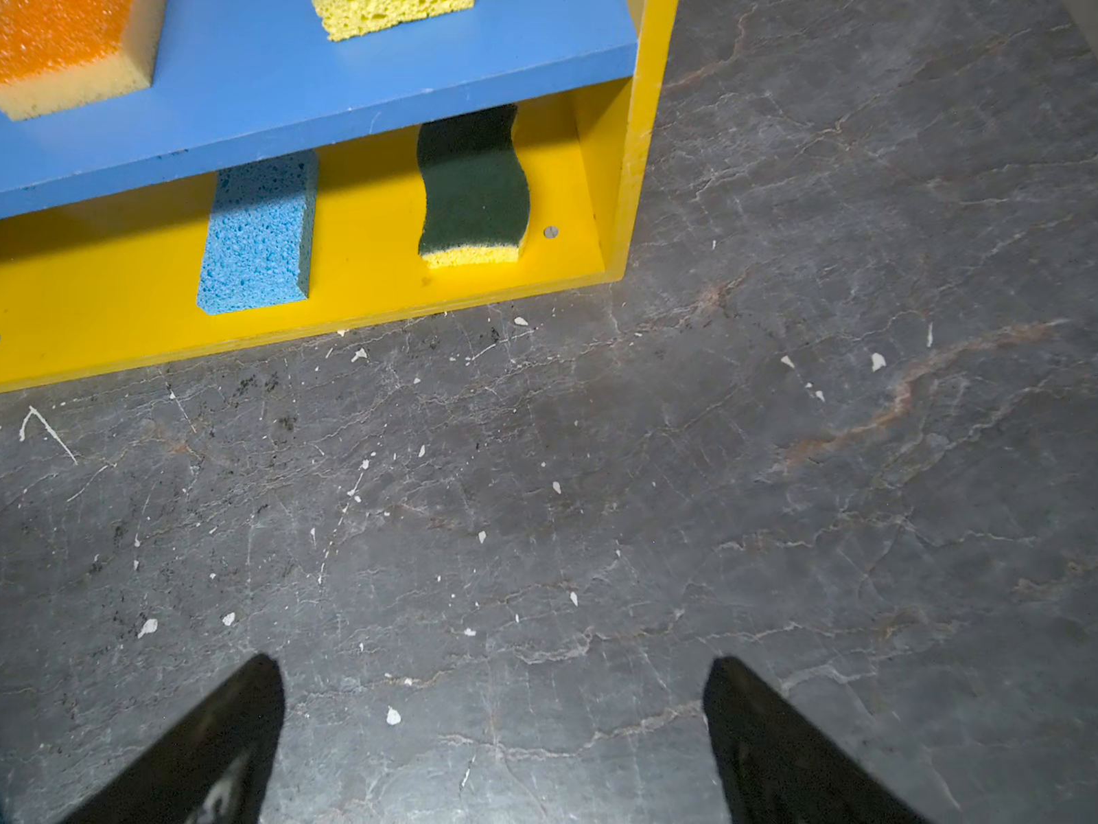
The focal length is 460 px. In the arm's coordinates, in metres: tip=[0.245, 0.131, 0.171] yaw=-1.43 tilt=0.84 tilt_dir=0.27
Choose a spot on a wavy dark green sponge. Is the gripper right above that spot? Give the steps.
Wavy dark green sponge: at (471, 193)
Where the gripper would land: (536, 629)
Offset right in the image ~ -0.030 m
Offset up in the image ~ 0.243 m
Image right, in the arm's axes = (cos(yaw), sin(yaw)) = (cos(-1.43), sin(-1.43)) = (0.140, -0.990)
Image up, in the arm's axes = (-sin(yaw), cos(yaw)) = (0.990, 0.140)
Move = offset right * image right + offset up * image up = -0.030 * (0.140, -0.990) + 0.243 * (0.990, 0.140) = (0.236, 0.064) m
Target = tip + move = (0.245, 0.131) + (0.236, 0.064) = (0.481, 0.195) m
Distance to move = sqrt(0.236**2 + 0.064**2) = 0.245 m
Lined up (within 0.02 m)? 0.245 >= 0.02, so no
